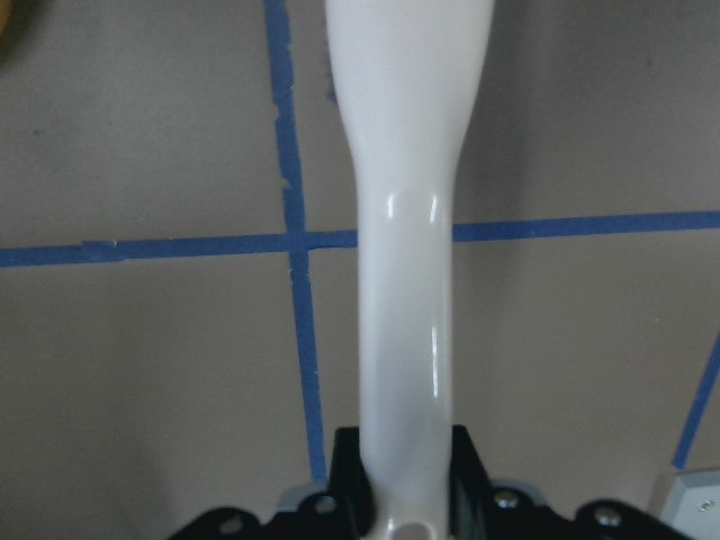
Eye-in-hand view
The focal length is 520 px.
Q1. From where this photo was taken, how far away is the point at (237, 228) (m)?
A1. 0.253 meters

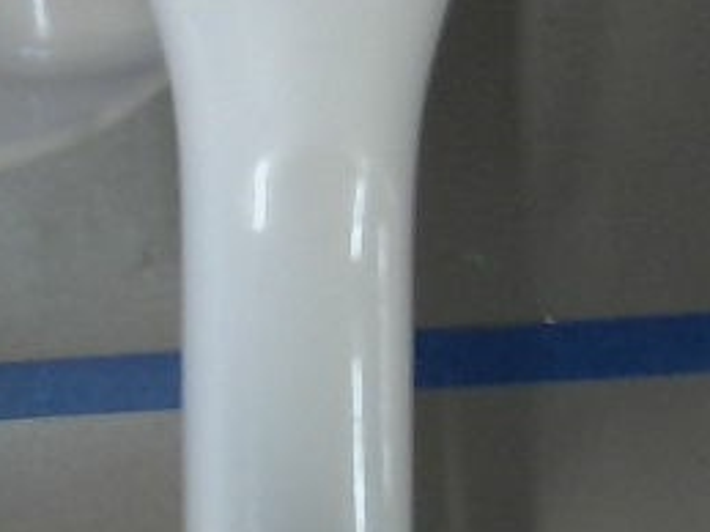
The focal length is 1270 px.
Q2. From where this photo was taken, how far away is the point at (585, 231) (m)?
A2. 0.192 meters

